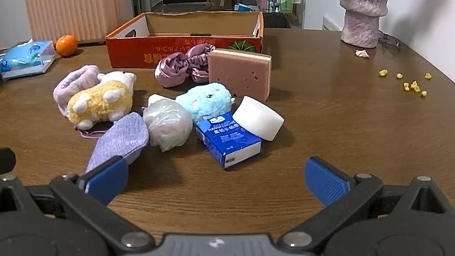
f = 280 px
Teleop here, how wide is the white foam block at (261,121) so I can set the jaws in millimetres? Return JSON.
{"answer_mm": 38}

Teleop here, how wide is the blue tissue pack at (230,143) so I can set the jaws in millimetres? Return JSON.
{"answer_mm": 49}

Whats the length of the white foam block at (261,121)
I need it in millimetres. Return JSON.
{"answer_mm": 59}

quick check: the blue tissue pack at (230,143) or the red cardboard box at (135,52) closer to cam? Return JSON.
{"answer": "blue tissue pack"}

